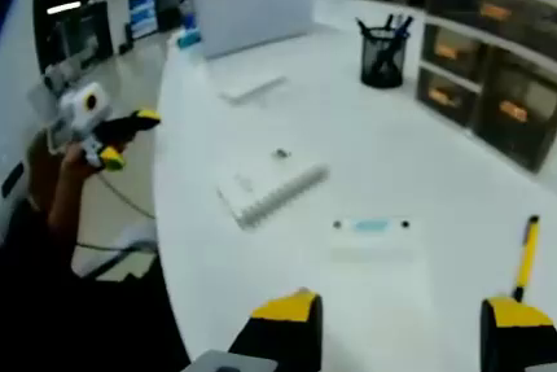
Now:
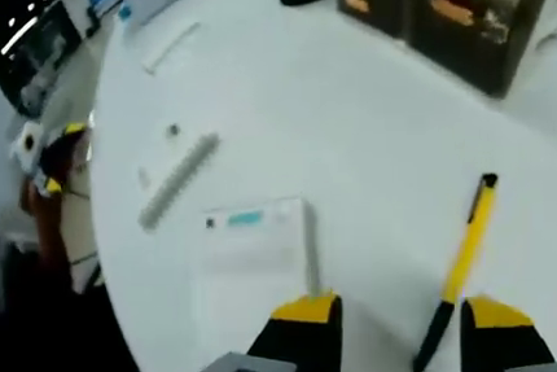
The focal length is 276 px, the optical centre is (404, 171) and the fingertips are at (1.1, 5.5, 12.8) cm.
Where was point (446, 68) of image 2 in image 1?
[499, 150]
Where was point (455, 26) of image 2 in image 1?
[514, 122]
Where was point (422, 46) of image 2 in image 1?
[485, 134]
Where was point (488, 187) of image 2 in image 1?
[534, 223]
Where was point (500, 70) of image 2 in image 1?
[536, 155]
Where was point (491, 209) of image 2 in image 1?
[537, 241]
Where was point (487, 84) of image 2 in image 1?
[527, 164]
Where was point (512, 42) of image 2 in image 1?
[546, 136]
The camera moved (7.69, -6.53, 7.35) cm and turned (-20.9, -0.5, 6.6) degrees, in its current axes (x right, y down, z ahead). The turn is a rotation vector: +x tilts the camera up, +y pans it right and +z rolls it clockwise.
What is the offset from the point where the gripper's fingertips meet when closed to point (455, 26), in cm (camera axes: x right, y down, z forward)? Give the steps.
Same point in image 1: (514, 122)
Lens distortion: too large to triangulate
Depth by eye ≈ 18.9 cm
Right of the camera ≈ 3.9 cm
Down from the camera ≈ -11.2 cm
Offset = (right, down, depth) - fingertips = (3.9, -11.2, 18.9) - (1.1, 5.5, 12.8) = (2.8, -16.7, 6.1) cm
Would closing now pinch that exact spot? no
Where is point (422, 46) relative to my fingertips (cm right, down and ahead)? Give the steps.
Same point in image 1: (485, 134)
Lens distortion: small
With the camera's turn undone = (485, 134) rotated by (20.9, 0.5, -6.6) degrees = (487, 10)
Shift in x = 487 - 422 = 65 px
Pixels from centre = 487 - 404 = 83 px
Depth = (focal length · move right - pixels from centre · move ahead) / shift = (276 · 7.69 - 83 · 7.35) / 65 = (2122.44 - 610.05) / 65 = 1512.39 / 65 = 23.3 cm
Right of the camera ≈ 1.6 cm
Down from the camera ≈ -11.4 cm
Offset = (right, down, depth) - fingertips = (1.6, -11.4, 23.3) - (1.1, 5.5, 12.8) = (0.5, -16.9, 10.5) cm
Would closing now pinch that exact spot? no
